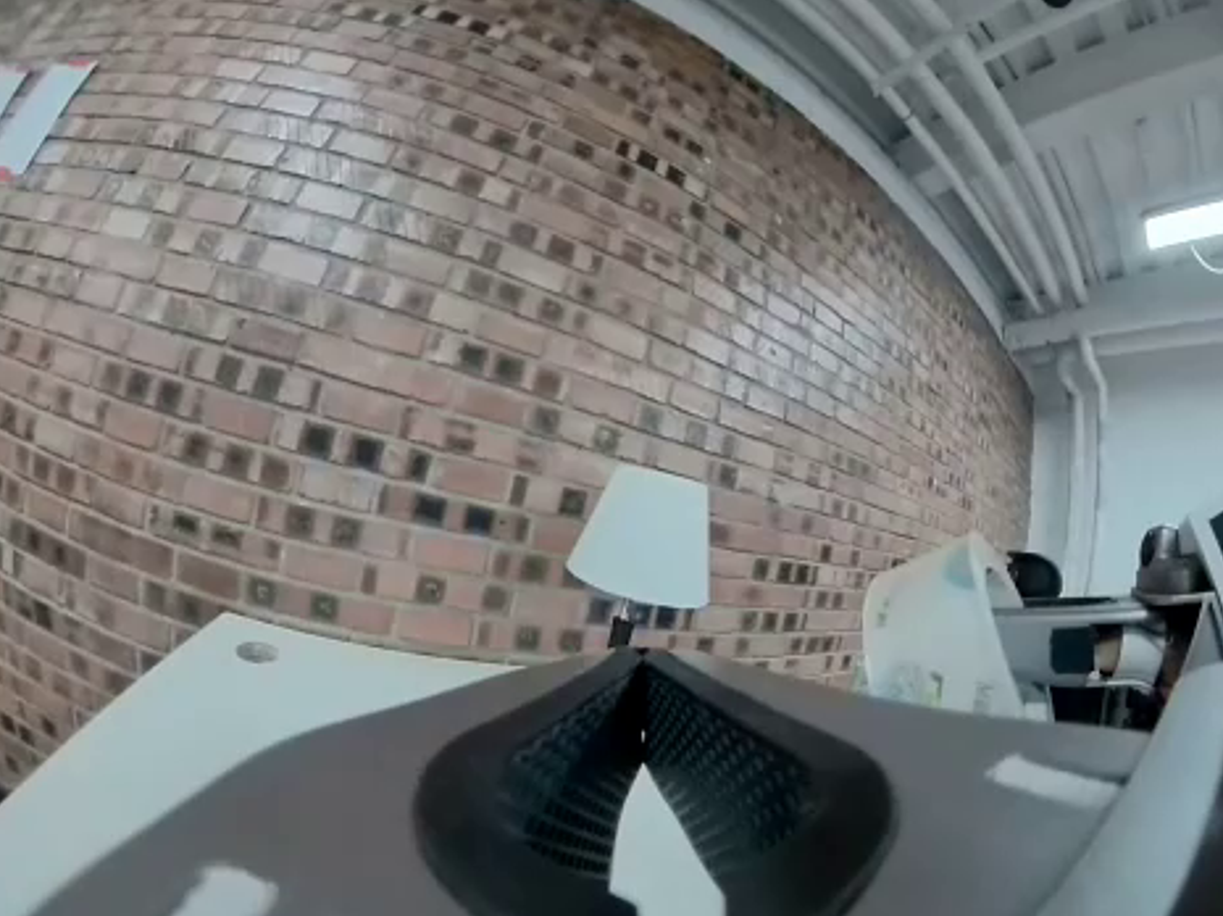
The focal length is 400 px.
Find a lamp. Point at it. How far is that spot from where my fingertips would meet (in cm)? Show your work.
Where the fingertips would meet: at (660, 636), depth ≈ 11.0 cm
Lamp: at (640, 546), depth ≈ 49.3 cm
Forward = object depth - fingertip depth = 49.3 - 11.0 = 38.3 cm
Right of the fingertips ≈ 0.1 cm
Down from the fingertips ≈ 6.4 cm
Distance = √(forward² + right² + down²) = √(38.3² + 0.1² + 6.4²) = 38.8 cm
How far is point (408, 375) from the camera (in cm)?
53.9
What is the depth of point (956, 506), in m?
1.311
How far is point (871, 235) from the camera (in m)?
1.108
